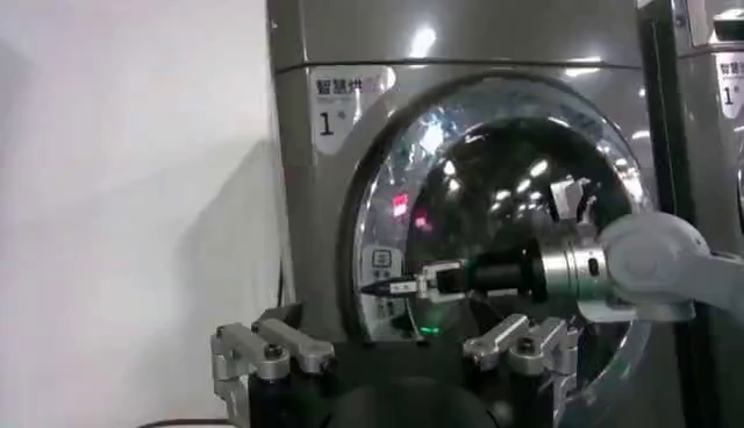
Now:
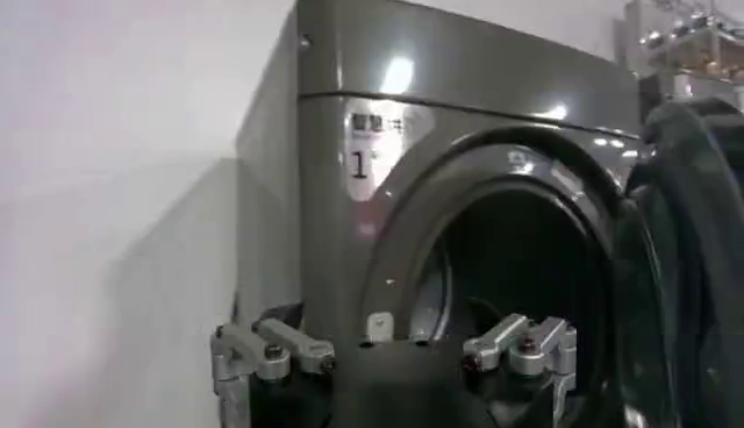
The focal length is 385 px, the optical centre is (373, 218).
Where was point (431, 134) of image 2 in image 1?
[393, 88]
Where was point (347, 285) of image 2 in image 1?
[324, 226]
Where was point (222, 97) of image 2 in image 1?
[255, 83]
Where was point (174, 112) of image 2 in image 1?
[216, 103]
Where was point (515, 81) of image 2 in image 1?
[482, 27]
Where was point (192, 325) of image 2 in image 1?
[249, 285]
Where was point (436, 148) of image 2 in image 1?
[399, 101]
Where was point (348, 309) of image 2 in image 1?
[327, 246]
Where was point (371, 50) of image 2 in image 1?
[331, 22]
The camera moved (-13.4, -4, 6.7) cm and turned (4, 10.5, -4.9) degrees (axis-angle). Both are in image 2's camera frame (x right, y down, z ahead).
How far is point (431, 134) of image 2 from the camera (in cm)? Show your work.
In image 1: (393, 88)
Lens distortion: small
Without the rotation = (393, 88) rotated by (-4, -10.5, 4.9) degrees = (332, 116)
Disparity in x = 332 - 431 = -99 px
Pixels from centre = 332 - 373 = -41 px
Depth = (focal length * move right - pixels from centre * move ahead) / disparity = (385 * (-13.4) - (-41) * 6.7) / (-99) = (-5159 - (-274.7)) / (-99) = -4884.3 / (-99) = 49.3 cm
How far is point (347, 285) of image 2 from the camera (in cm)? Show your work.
In image 1: (324, 226)
Lens distortion: small
Without the rotation = (324, 226) rotated by (-4, -10.5, 4.9) degrees = (248, 246)
Disparity in x = 248 - 347 = -99 px
Pixels from centre = 248 - 373 = -125 px
Depth = (focal length * move right - pixels from centre * move ahead) / disparity = (385 * (-13.4) - (-125) * 6.7) / (-99) = (-5159 - (-837.5)) / (-99) = -4321.5 / (-99) = 43.7 cm
